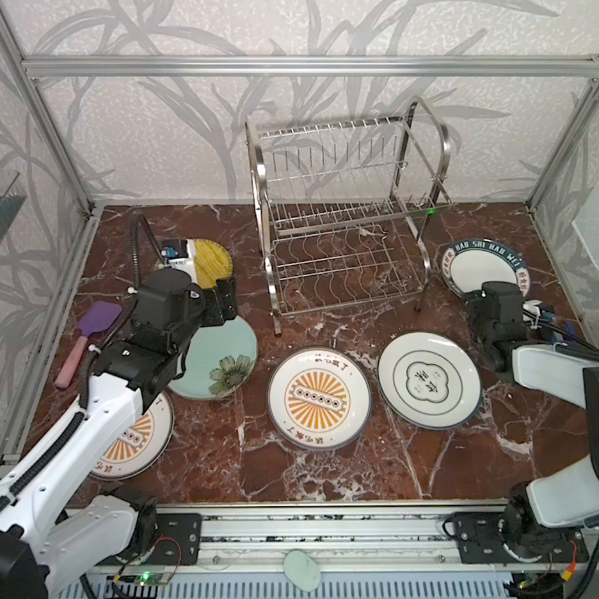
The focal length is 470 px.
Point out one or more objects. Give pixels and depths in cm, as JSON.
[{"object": "white plate black quatrefoil", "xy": [430, 381], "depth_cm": 92.8}, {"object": "pale green oval puck", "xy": [297, 564], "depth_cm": 71.4}, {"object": "stainless steel dish rack", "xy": [342, 221], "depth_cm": 76.2}]
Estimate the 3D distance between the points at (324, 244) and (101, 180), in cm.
60.1
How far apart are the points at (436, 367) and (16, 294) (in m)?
0.877
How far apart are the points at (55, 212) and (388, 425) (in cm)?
90.6
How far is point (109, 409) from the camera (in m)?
0.515
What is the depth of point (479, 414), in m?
0.884
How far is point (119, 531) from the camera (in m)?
0.612
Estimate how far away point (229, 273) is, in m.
1.072
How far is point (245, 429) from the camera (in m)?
0.870
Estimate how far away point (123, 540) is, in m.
0.622
